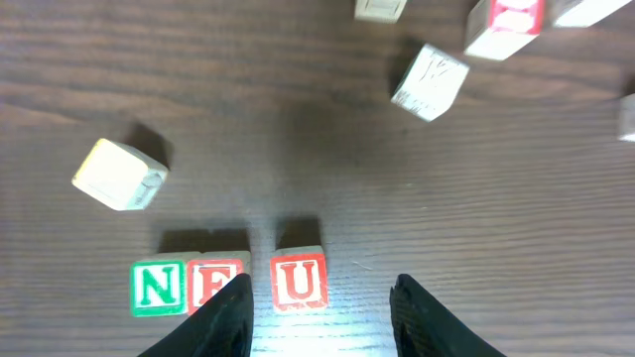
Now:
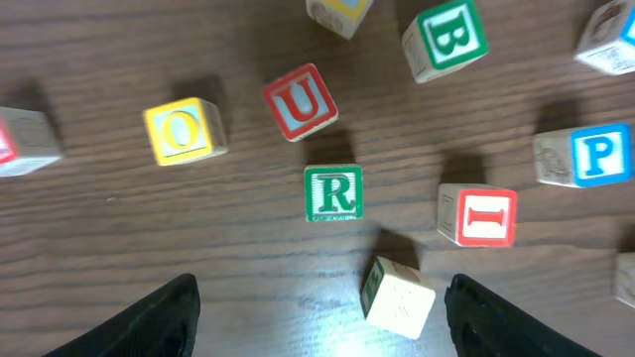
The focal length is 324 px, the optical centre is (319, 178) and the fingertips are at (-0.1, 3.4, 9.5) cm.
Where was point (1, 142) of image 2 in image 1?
out of view
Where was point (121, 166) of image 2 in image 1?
out of view
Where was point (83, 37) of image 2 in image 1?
out of view
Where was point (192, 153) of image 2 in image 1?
out of view
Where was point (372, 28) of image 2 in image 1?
out of view
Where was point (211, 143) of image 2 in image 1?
out of view
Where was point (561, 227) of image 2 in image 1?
[572, 67]
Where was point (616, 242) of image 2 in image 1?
[621, 87]
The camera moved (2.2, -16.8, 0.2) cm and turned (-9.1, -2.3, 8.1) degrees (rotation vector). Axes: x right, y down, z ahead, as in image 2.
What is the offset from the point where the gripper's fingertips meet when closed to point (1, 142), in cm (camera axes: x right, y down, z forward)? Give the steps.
Same point in image 1: out of view, so can't triangulate
Depth ≈ 16.4 cm
Right of the camera ≈ -16.3 cm
Down from the camera ≈ -1.9 cm
Offset = (right, down, depth) − fingertips = (-16.3, -1.9, 16.4) − (-0.1, 3.4, 9.5) = (-16.2, -5.3, 6.9) cm
Would closing now pinch that exact spot? no
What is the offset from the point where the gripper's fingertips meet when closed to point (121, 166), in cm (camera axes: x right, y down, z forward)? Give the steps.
Same point in image 1: out of view, so can't triangulate
Depth ≈ 19.5 cm
Right of the camera ≈ -12.1 cm
Down from the camera ≈ -0.8 cm
Offset = (right, down, depth) − fingertips = (-12.1, -0.8, 19.5) − (-0.1, 3.4, 9.5) = (-12.0, -4.2, 10.0) cm
Would closing now pinch that exact spot? no
